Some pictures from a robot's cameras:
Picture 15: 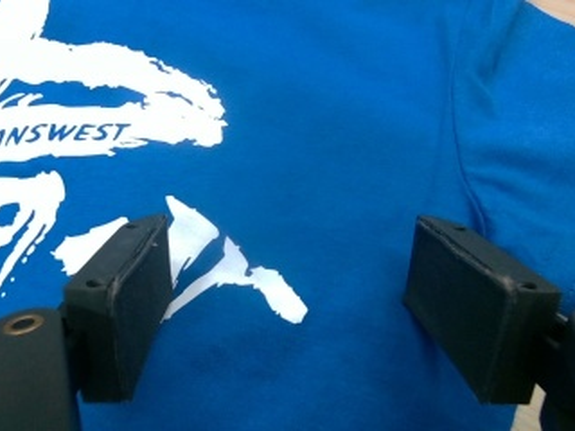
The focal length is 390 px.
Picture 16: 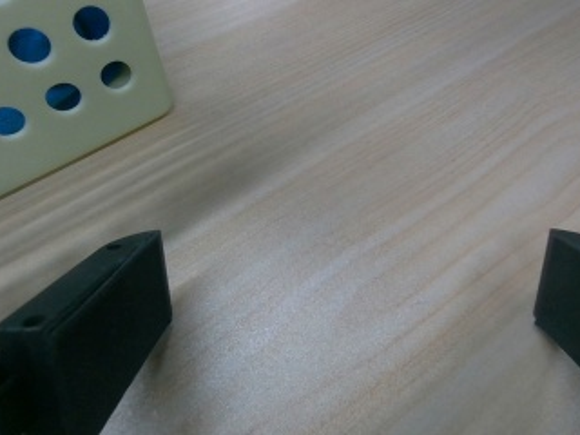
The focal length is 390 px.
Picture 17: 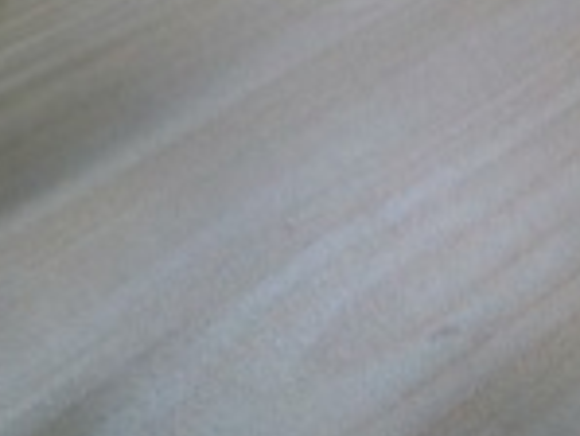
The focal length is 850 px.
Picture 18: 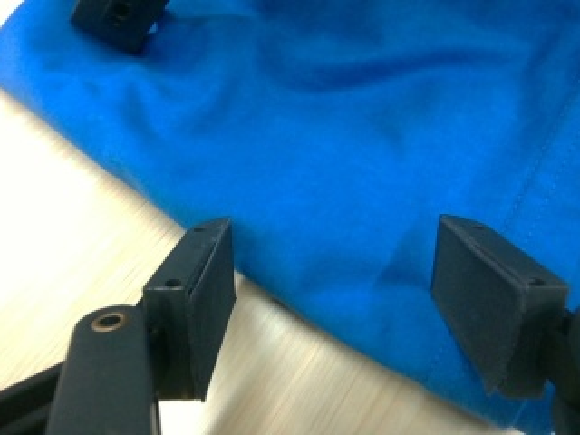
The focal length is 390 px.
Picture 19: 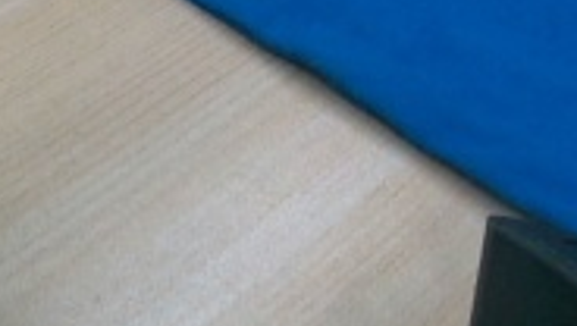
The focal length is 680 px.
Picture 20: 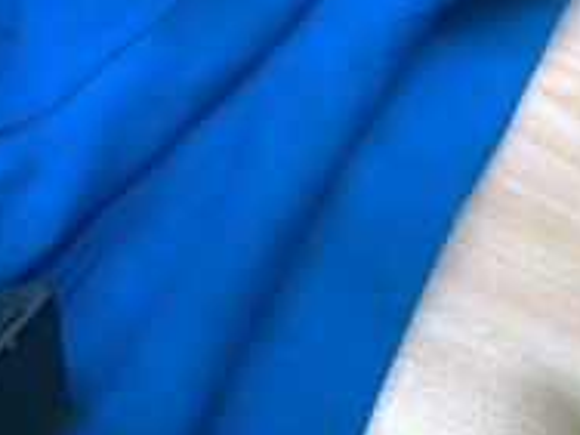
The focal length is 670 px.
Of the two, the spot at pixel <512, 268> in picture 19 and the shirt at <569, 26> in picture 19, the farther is the shirt at <569, 26> in picture 19.
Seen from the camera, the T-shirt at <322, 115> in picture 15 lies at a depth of 130 millimetres.
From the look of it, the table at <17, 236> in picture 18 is 126 millimetres from the camera.
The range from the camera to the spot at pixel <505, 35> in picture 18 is 149 millimetres.
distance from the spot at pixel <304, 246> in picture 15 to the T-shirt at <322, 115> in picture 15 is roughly 48 millimetres
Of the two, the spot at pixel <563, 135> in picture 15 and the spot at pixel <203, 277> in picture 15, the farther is the spot at pixel <563, 135> in picture 15.
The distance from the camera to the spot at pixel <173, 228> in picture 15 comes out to 103 millimetres.
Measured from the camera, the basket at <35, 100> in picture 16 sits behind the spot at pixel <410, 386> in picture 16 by 20 millimetres.
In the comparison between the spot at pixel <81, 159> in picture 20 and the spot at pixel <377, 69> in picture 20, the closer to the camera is the spot at pixel <81, 159> in picture 20.
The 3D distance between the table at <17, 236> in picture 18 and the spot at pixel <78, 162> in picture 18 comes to 31 millimetres.
